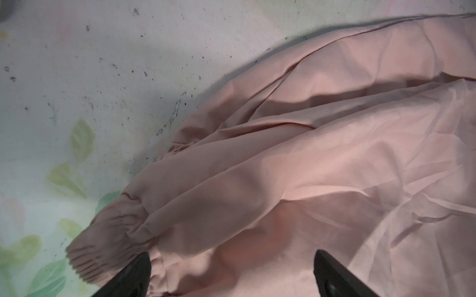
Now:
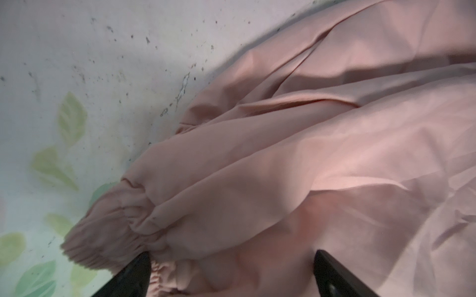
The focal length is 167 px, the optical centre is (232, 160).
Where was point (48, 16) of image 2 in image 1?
[64, 57]
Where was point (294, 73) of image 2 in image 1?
[267, 99]
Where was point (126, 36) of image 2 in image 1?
[128, 71]
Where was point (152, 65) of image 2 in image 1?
[149, 94]
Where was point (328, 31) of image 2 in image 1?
[296, 64]
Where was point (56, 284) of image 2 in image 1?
[66, 279]
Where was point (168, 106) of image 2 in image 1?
[163, 127]
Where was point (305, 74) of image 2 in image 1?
[276, 101]
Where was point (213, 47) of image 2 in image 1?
[200, 77]
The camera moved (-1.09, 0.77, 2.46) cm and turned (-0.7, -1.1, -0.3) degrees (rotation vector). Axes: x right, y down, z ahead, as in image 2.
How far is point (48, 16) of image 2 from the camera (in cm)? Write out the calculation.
Same point in image 1: (64, 57)
Lens distortion: small, but non-square pixels can throw off triangulation
Depth by eye ≈ 10.0 cm
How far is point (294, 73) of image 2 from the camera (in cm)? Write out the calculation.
Same point in image 1: (267, 99)
Lens distortion: small
With the camera's turn undone = (267, 99) rotated by (0.7, 1.1, 0.3) degrees = (271, 97)
Disparity in y = 97 - 73 = 24 px
Pixels from centre = 97 - 160 = -63 px
Depth = (focal length × move down - pixels from centre × move ahead) / disparity = (167 × 0.77 - (-63) × 2.46) / 24 = (128.59 - (-154.98)) / 24 = 283.57 / 24 = 11.8 cm
